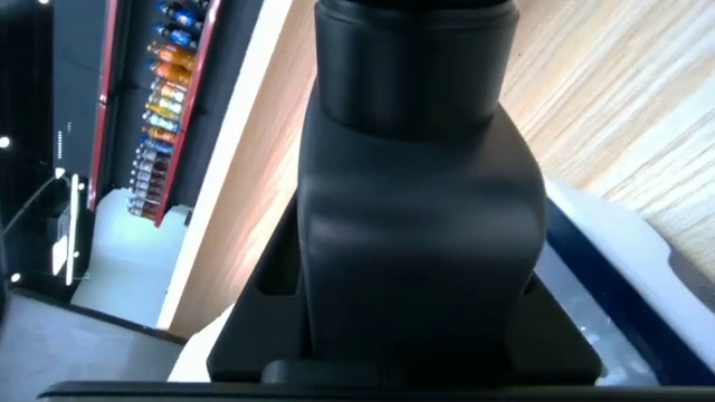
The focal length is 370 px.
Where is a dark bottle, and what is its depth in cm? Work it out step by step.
Position in the image: (172, 34)
Edges: (153, 27), (198, 43)
Size in pixels = sqrt((198 - 153)**2 + (43 - 27)**2) = 48 px
Real size ~ 21.5 cm
Depth = focal length * real size / size in pixels = 370 * 21.5 / 48 = 165.7 cm
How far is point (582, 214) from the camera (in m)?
0.123
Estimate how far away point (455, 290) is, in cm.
6.1
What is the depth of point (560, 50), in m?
0.239
